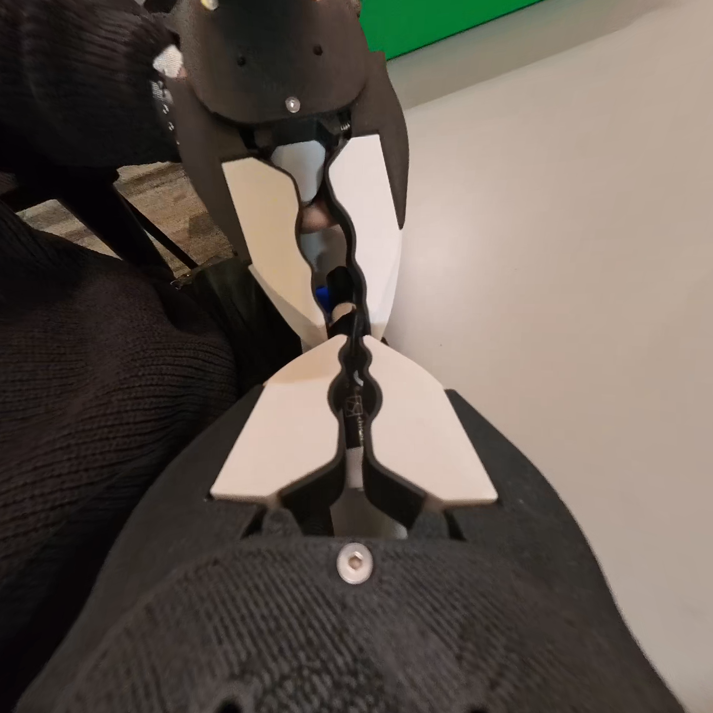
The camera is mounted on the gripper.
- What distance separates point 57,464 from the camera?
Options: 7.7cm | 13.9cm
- 13.9cm
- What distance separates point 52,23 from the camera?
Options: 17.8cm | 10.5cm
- 17.8cm
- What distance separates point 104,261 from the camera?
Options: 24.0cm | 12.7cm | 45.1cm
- 24.0cm
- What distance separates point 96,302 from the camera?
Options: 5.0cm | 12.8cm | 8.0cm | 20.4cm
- 20.4cm
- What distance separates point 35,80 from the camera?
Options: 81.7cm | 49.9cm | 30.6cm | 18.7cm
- 18.7cm
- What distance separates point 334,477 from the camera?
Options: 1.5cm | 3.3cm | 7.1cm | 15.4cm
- 7.1cm
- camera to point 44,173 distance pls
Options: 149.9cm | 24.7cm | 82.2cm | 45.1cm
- 24.7cm
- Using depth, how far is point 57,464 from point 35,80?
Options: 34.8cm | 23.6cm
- 23.6cm
